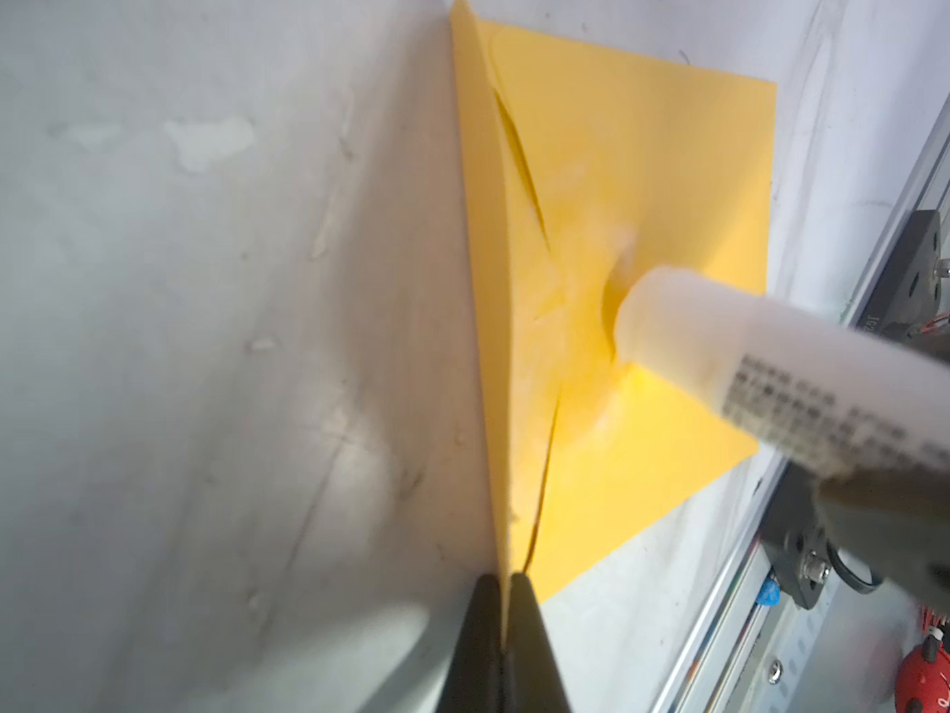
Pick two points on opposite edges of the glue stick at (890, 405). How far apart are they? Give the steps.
Physical size: about 2.1 cm
Edge pixels: (868, 469), (911, 350)
Size in pixels = sqrt((911 - 868)^2 + (469 - 350)^2) = 127 px
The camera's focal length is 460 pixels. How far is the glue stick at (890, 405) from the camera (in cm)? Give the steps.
Distance = focal length * physical size / size in pixels = 460 * 2.1 / 127 = 7.6 cm
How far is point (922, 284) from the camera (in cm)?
25.2
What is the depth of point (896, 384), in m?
0.07
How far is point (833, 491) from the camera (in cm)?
7.7
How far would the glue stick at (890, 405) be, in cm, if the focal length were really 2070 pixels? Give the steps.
Distance = focal length * physical size / size in pixels = 2070 * 2.1 / 127 = 34.2 cm
